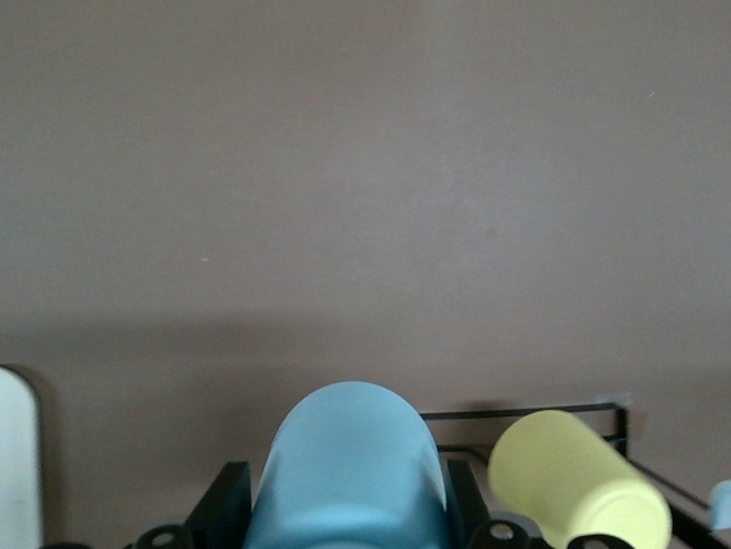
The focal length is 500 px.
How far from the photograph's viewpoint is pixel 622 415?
0.41 meters

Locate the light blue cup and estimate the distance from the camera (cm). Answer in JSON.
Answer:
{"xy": [351, 488], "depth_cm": 12.9}

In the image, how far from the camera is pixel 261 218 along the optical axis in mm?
381

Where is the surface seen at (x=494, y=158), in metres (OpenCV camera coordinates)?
(0.102, -0.091, 0.399)

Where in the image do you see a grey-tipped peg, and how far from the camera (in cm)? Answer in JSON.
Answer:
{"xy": [729, 502], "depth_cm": 25.4}

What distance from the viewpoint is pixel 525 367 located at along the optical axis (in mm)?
405

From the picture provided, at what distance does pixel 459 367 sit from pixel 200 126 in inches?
10.64

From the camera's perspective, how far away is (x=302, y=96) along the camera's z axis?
15.08 inches

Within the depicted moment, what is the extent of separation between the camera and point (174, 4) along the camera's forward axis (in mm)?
373

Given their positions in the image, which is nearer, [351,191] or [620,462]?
[620,462]

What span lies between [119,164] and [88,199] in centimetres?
3.4

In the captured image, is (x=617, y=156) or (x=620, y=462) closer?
(x=620, y=462)

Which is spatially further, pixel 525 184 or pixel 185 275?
pixel 525 184

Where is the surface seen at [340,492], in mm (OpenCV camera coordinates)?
(-7, 56, 127)

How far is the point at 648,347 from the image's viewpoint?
416 millimetres

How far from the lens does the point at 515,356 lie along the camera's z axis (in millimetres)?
404

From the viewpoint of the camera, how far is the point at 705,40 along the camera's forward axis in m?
0.41

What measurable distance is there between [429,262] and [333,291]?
3.08 inches

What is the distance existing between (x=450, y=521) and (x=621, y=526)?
0.16m
